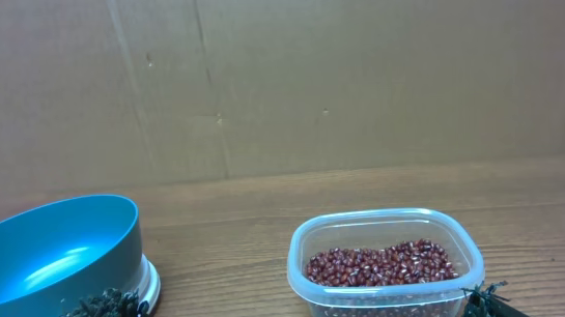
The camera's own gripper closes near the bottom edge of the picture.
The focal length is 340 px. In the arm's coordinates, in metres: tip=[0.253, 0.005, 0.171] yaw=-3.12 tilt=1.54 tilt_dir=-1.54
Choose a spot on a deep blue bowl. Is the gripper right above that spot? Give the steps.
Deep blue bowl: pixel (57, 254)
Going straight down, the gripper lands: below the picture
Gap right in the picture ≈ -0.288 m
Gap up in the picture ≈ 0.224 m
Picture right, in the arm's axes = (cos(yaw), sin(yaw)) = (cos(-3.12), sin(-3.12)) = (-1.000, -0.022)
Picture up, in the arm's axes = (-sin(yaw), cos(yaw)) = (0.022, -1.000)
Move = gap right · picture right + gap up · picture up = -0.288 · (-1.000, -0.022) + 0.224 · (0.022, -1.000) = (0.293, -0.218) m
New position = tip + move = (0.253, 0.005) + (0.293, -0.218) = (0.546, -0.213) m
Length of the move = √(0.293² + (-0.218)²) = 0.365 m
Lined up (within 0.02 m)? 0.365 ≥ 0.02, so no
